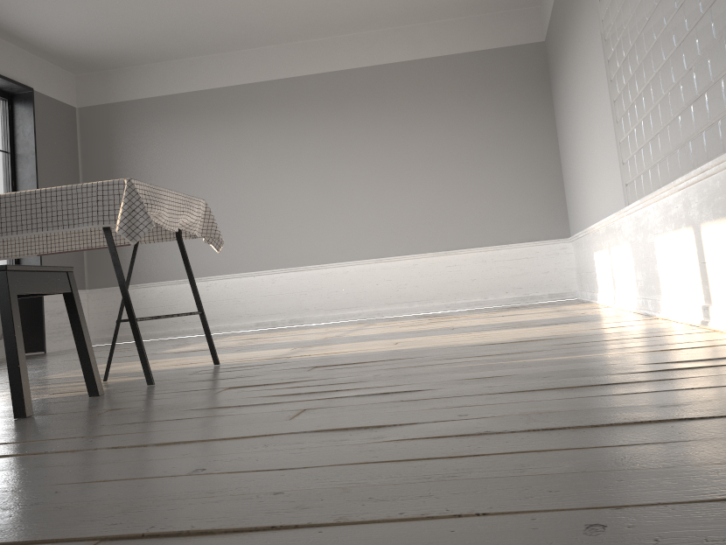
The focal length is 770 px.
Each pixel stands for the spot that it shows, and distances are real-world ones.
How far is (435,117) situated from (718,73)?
18.1ft

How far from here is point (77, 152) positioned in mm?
8479

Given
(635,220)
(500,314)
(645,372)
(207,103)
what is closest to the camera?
(645,372)

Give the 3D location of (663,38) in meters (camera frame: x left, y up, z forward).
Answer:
(-1.22, 0.95, 3.05)

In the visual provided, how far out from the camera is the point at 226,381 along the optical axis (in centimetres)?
281

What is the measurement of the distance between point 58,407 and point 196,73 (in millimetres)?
6379

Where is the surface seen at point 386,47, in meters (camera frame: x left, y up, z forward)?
(-0.24, 2.36, 7.97)

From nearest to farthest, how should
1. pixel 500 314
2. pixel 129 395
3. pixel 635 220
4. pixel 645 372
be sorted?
1. pixel 645 372
2. pixel 129 395
3. pixel 635 220
4. pixel 500 314

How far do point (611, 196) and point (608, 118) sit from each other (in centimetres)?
53

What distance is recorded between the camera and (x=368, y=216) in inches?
314

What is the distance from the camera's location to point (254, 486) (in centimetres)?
116

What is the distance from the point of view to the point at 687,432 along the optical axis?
1.22m

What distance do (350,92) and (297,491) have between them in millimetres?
7278

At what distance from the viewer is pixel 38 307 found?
7569 mm

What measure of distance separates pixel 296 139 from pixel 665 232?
202 inches

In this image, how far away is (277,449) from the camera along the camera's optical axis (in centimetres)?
144

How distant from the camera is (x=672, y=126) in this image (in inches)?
123

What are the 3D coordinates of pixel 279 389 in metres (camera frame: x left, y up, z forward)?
(0.25, -0.35, 2.38)

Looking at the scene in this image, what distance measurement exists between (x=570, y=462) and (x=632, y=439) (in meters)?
0.16

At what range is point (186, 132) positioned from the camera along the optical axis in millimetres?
8313

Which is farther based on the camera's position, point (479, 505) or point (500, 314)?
point (500, 314)

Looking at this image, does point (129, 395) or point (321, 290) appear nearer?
point (129, 395)

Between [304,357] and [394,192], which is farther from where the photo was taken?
[394,192]
